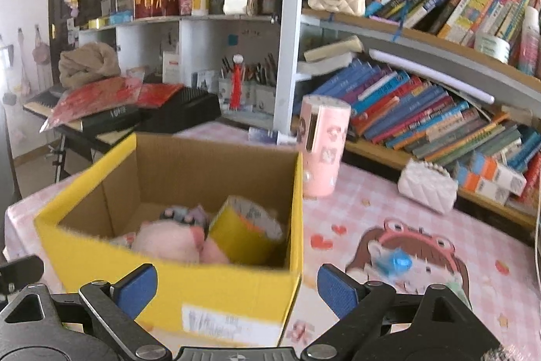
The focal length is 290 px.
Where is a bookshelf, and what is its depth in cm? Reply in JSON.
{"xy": [440, 103], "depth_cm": 49.8}
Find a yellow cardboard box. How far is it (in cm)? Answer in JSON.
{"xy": [176, 290], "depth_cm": 22.1}
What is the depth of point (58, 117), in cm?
78.0
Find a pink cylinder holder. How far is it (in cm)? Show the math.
Position in the image: (322, 146)
Edges: (298, 143), (343, 151)
Apparent size = √((343 − 298)² + (151 − 143)²) = 46 px
Actual size ≈ 7.5 cm
Depth = focal length × actual size ÷ apparent size = 290 × 7.5 ÷ 46 = 47.3 cm
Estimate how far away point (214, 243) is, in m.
0.31
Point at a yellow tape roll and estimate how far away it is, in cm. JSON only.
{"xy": [242, 231], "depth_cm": 30.4}
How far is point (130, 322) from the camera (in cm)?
6.7
